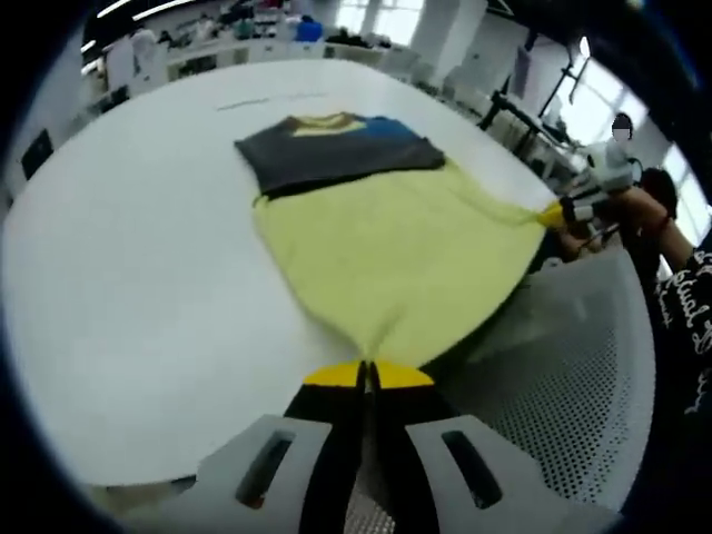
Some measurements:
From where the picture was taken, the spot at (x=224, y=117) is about 35 cm away.
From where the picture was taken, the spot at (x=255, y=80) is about 51 cm away.
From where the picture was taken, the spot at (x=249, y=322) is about 17 cm away.
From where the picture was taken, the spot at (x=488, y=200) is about 34 cm away.
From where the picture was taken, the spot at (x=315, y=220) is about 24 cm away.
